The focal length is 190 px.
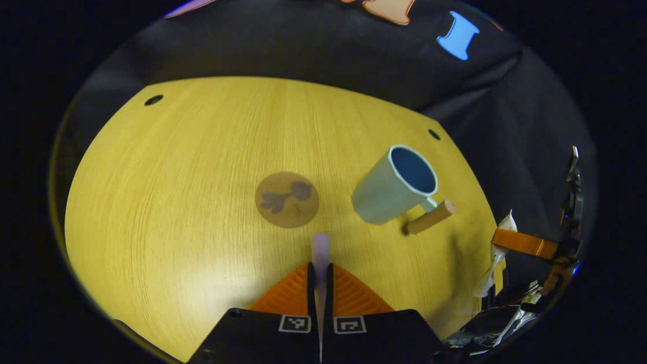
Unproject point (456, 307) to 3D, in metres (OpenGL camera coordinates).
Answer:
(0.229, -0.233, -0.176)

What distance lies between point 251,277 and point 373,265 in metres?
0.14

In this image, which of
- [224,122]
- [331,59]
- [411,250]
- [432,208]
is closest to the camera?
[432,208]

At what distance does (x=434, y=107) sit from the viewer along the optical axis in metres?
0.58

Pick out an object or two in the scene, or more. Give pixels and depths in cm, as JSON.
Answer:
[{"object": "cup", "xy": [395, 185], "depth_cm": 16.9}, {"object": "toothbrush", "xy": [320, 248], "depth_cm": 13.0}, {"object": "desk", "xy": [185, 212], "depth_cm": 16.3}]

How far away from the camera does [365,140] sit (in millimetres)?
341

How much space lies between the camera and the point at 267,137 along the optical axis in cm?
26.9

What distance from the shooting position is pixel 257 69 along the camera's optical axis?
0.39 metres

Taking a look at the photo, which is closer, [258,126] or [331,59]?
[258,126]

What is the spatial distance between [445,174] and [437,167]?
29 millimetres

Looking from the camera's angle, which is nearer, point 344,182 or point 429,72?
point 344,182

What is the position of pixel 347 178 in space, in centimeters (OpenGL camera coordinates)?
(3.4, 0.5, -26.2)

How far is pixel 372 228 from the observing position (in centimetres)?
22.6

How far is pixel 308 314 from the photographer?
7.0cm

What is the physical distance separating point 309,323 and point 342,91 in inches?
22.05

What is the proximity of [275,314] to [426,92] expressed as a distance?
74.3 centimetres

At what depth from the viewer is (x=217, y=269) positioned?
0.461 ft

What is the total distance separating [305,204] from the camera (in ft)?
0.70
